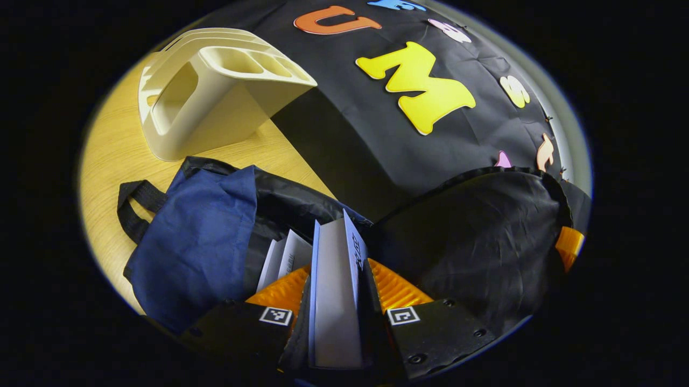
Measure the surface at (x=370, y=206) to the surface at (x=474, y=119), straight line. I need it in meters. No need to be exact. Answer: 0.50 m.
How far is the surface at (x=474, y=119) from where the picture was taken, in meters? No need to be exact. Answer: 0.38 m.
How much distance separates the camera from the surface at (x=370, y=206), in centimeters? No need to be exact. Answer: 52 cm.
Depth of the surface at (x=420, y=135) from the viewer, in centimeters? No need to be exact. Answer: 42 cm.
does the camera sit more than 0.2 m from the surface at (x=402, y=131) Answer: Yes.
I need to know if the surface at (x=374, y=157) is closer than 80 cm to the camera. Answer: Yes.
